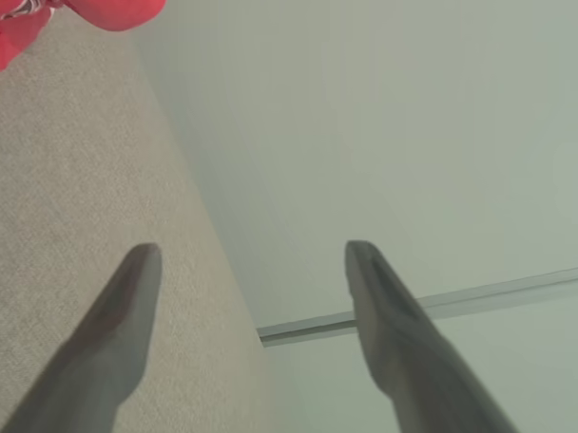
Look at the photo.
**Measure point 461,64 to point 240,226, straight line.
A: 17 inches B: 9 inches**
A

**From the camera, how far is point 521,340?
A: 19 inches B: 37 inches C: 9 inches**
B

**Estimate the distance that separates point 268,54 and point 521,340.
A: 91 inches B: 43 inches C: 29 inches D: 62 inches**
C

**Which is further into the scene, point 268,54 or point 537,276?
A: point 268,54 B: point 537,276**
B

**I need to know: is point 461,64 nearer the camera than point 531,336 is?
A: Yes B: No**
A

